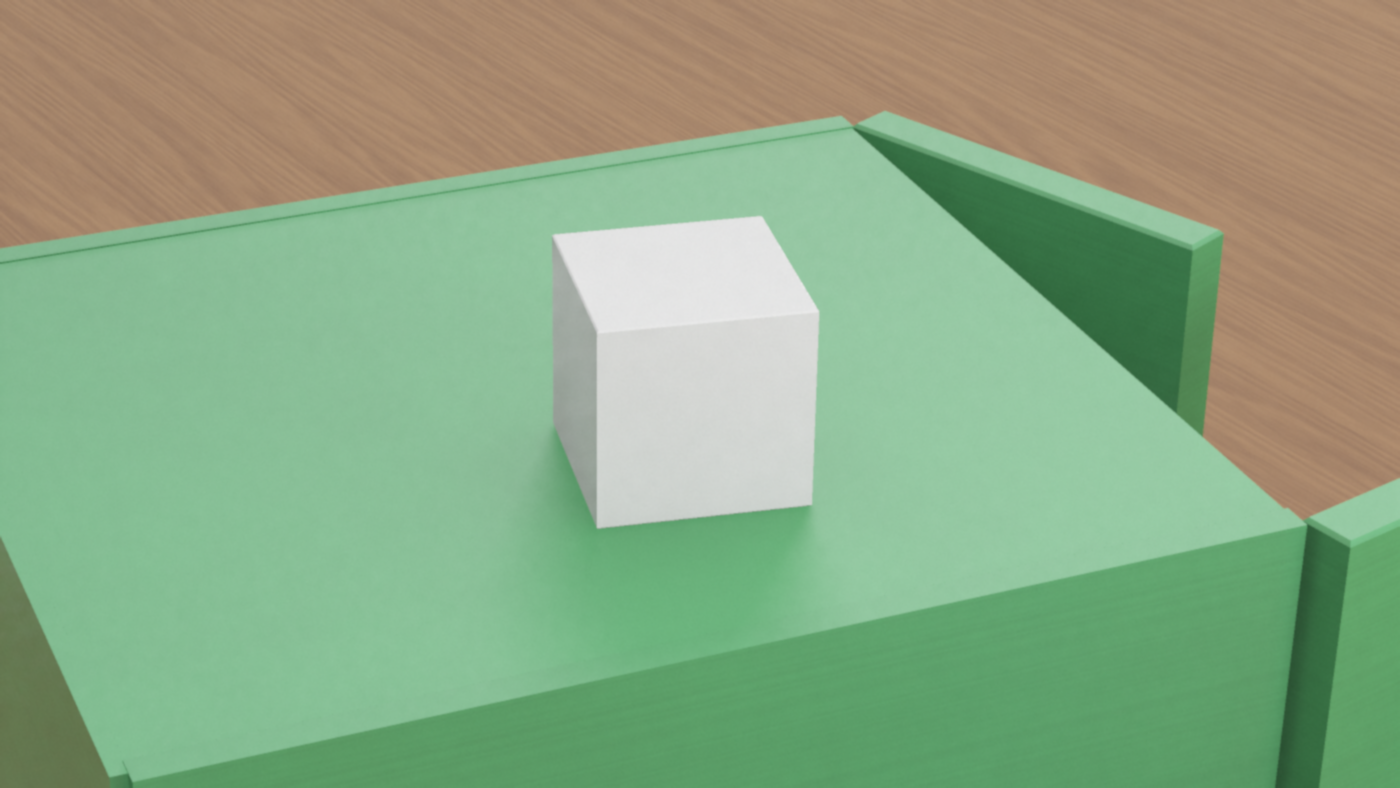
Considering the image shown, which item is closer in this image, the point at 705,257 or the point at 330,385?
the point at 705,257

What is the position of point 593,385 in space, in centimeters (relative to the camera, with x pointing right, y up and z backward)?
(-2.2, 0.2, -67.3)

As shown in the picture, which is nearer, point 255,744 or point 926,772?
point 255,744

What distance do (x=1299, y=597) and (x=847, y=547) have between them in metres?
0.103

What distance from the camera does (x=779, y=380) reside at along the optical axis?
26.71 inches

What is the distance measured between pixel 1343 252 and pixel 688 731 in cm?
234.5

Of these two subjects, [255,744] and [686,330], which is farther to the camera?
[686,330]

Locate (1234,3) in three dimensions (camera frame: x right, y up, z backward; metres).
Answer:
(0.570, 0.416, -3.445)

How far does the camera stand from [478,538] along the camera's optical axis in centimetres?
68.1

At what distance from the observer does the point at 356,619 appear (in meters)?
0.653

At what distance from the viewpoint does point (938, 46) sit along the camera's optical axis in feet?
10.910

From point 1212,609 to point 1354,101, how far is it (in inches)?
102.56

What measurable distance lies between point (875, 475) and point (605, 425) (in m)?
0.068

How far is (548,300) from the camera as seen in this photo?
78.0 centimetres

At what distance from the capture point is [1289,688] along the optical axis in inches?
28.10

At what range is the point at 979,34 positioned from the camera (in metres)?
3.356

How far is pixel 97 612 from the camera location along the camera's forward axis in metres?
0.653
